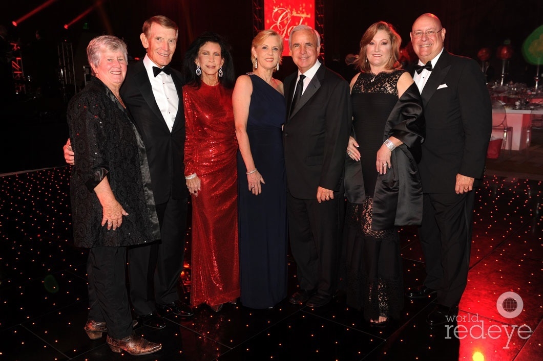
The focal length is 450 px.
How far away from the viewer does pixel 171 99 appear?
2.66 metres

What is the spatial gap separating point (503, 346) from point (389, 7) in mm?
11981

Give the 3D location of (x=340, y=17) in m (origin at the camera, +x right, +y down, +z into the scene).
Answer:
(1.94, -4.61, 12.54)

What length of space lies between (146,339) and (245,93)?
155 cm

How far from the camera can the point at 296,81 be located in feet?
9.09

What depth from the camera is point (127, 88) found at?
2.53m

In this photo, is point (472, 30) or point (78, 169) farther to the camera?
point (472, 30)

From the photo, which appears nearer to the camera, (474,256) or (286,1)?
(474,256)

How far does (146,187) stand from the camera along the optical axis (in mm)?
2404

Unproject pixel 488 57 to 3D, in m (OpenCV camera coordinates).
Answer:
(6.09, -3.47, 12.50)

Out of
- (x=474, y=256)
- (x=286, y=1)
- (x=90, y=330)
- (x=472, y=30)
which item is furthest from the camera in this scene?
(x=472, y=30)

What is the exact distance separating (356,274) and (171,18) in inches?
364

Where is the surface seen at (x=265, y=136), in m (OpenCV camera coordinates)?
(-0.04, -0.27, 2.75)

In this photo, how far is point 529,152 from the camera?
8.32 metres

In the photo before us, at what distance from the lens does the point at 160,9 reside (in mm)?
10555

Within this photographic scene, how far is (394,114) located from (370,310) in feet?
3.82

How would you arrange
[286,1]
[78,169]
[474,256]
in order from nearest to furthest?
[78,169], [474,256], [286,1]

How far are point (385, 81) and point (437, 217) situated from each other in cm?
91

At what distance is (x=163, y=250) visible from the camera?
9.37 ft

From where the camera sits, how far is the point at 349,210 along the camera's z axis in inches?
109

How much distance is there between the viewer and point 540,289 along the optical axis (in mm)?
3084

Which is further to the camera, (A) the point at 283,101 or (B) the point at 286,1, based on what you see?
(B) the point at 286,1

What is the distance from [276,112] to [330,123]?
14.3 inches
